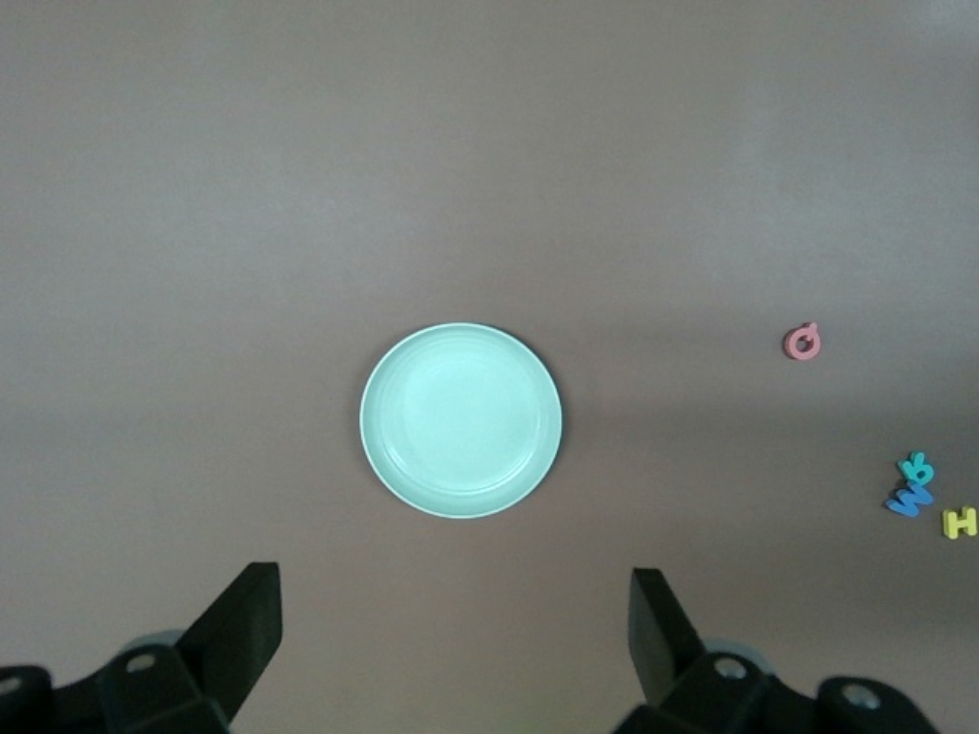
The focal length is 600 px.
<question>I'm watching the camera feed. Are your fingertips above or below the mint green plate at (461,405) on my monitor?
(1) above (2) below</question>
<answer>2</answer>
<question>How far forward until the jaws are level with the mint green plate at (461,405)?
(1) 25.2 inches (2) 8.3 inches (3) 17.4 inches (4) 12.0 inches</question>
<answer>3</answer>
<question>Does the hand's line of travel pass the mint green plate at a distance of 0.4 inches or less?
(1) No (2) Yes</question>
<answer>1</answer>
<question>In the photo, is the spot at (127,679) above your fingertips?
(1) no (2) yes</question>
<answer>1</answer>
